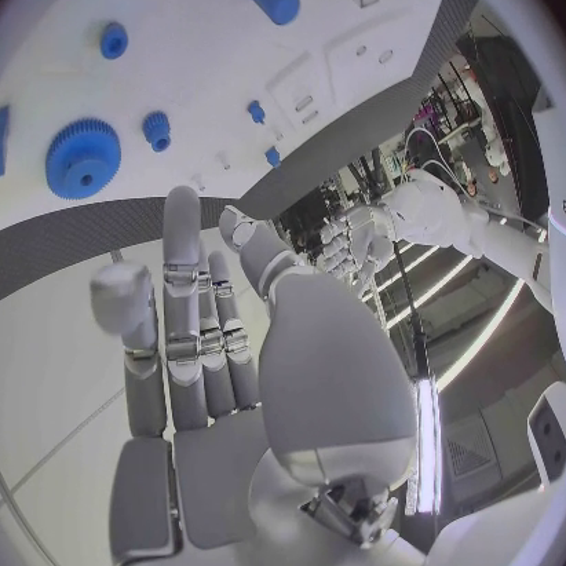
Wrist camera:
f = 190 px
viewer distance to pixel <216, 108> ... 14.7 centimetres
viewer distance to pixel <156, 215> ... 24.7 centimetres
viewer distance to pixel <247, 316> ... 142.2 centimetres
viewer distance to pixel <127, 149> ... 11.4 centimetres
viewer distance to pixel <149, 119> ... 10.6 centimetres
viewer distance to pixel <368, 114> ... 31.8 centimetres
